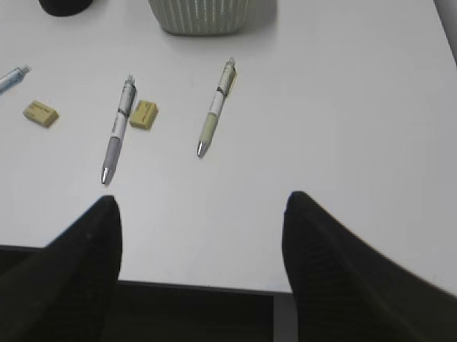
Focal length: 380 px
<question>Gripper vs the basket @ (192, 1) in the camera picture: move up or move down to point straight at it?</question>
<answer>It's up.</answer>
<question>From the wrist camera view, how far is the eraser @ (38, 113) from the fingertips? No need to be exact.</question>
<answer>About 38 cm straight-line.</answer>
<question>how far away is the grey pen @ (14, 76) from the camera in this shot
No need to be exact.</question>
<answer>Its depth is about 48 cm.</answer>
